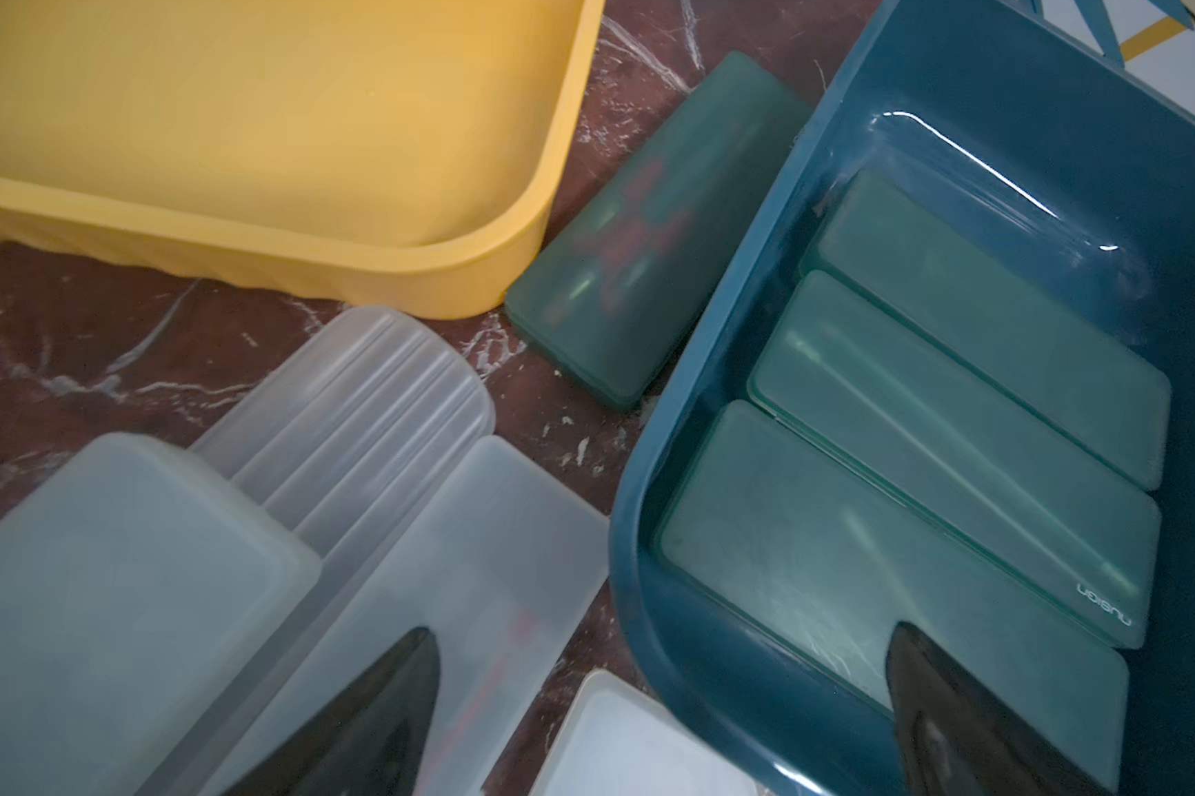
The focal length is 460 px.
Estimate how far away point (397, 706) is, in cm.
8.0
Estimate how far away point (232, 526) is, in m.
0.135
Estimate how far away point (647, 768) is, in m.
0.157
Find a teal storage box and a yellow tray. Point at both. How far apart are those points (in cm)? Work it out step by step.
Teal storage box: at (885, 246), depth ≈ 23.4 cm
Yellow tray: at (310, 134), depth ≈ 22.0 cm
Offset in the image plane ≈ 28.4 cm
Depth offset = 23.4 - 22.0 = 1.4 cm
Straight-line distance = sqrt(offset in the image plane^2 + depth offset^2) = sqrt(28.4^2 + 1.4^2) = 28.4 cm
